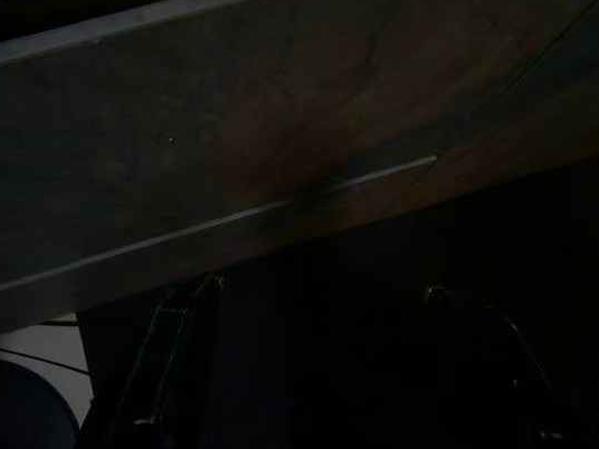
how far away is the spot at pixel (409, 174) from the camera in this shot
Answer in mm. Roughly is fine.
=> 462 millimeters
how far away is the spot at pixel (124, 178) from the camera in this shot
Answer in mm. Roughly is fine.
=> 235 millimeters
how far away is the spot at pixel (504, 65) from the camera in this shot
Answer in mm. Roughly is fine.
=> 259 millimeters
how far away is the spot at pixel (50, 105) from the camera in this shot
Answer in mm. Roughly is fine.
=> 154 millimeters
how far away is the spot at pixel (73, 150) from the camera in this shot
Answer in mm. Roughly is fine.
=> 189 millimeters
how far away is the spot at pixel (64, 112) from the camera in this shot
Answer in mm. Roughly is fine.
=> 160 millimeters
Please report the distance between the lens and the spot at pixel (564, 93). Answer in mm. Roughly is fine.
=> 356 millimeters
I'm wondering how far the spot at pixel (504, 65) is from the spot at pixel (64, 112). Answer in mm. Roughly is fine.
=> 230 millimeters
